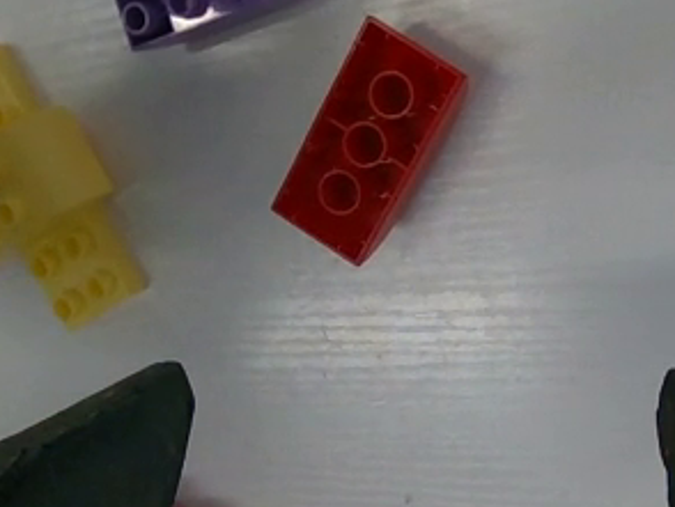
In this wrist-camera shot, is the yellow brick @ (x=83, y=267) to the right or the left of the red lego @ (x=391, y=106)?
left
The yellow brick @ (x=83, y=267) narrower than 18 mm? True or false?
false
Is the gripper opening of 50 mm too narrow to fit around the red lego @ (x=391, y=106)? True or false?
false
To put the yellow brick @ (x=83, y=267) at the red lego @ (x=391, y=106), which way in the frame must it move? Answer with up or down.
up
